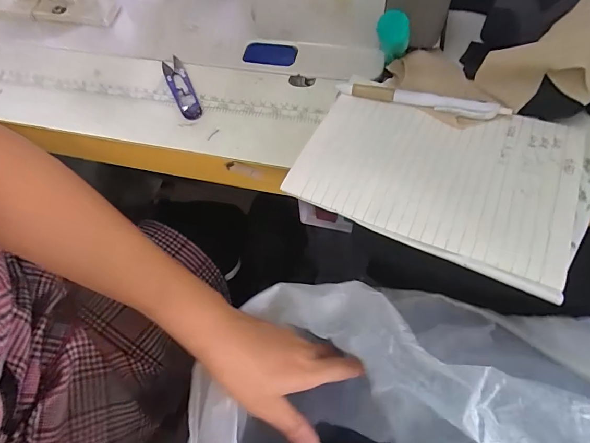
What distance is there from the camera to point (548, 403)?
10.32 inches

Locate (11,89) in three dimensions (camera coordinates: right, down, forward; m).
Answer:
(-0.278, -0.130, 0.376)

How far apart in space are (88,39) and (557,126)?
1.507 feet

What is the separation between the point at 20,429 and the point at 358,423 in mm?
310

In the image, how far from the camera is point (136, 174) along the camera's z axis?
1.612ft

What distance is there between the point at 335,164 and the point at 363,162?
22mm

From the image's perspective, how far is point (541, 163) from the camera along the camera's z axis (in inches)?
11.28

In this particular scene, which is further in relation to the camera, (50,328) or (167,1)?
(167,1)

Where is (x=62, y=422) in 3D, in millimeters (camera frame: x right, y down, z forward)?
(-214, 185, 352)

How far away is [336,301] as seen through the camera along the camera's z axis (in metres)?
0.33

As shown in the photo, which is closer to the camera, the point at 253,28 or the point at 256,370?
the point at 256,370

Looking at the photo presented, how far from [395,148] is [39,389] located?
382 millimetres

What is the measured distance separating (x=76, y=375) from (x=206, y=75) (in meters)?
0.31

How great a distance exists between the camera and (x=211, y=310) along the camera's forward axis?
0.28 m

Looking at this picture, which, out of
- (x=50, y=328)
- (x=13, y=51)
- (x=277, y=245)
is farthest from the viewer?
(x=277, y=245)

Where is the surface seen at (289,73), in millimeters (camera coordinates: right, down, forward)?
(-6, -142, 369)

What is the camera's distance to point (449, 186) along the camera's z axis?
0.946ft

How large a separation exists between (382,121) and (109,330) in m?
0.34

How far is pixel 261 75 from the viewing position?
36.9 cm

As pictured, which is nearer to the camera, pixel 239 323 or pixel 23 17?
pixel 239 323

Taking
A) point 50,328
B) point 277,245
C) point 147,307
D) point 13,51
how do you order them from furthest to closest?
point 277,245, point 13,51, point 50,328, point 147,307

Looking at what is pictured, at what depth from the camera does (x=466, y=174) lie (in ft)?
0.96

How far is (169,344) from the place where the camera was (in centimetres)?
43.1
